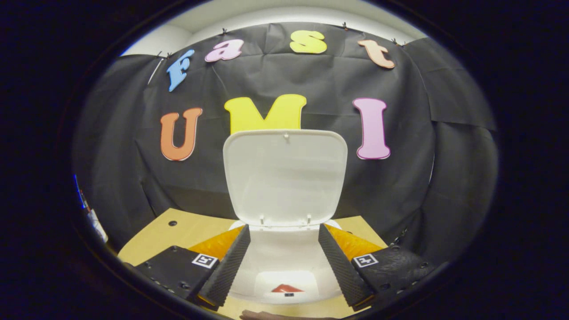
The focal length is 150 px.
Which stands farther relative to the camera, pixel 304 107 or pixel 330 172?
pixel 304 107

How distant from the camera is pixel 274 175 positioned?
0.720 feet

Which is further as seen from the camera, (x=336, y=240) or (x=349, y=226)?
(x=349, y=226)

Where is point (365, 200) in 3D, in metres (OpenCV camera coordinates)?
(0.389, 0.192, 0.602)

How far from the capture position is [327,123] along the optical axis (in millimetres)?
531

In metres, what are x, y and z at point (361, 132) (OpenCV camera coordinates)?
(0.310, -0.156, 0.512)

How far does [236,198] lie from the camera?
9.06 inches

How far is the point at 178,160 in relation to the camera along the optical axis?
22.77 inches

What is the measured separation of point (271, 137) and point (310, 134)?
0.187 ft

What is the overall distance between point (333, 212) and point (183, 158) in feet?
2.318

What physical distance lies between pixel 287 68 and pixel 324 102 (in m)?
0.248

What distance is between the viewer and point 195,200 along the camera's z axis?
2.058ft

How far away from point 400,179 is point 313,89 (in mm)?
644

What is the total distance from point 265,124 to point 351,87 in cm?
42.1

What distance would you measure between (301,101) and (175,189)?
2.679 ft

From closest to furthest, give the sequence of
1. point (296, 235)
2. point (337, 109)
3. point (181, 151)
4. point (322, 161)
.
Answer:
point (322, 161)
point (296, 235)
point (337, 109)
point (181, 151)

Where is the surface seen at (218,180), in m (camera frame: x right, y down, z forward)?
(-0.318, 0.075, 0.610)

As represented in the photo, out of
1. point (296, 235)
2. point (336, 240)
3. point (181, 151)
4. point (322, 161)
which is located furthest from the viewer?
point (181, 151)

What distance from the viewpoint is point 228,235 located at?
11.7 cm

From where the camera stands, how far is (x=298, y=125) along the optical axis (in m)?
0.538

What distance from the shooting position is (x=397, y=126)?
483 millimetres

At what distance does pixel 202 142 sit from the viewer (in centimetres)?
57.3

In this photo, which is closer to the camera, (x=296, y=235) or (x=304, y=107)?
(x=296, y=235)
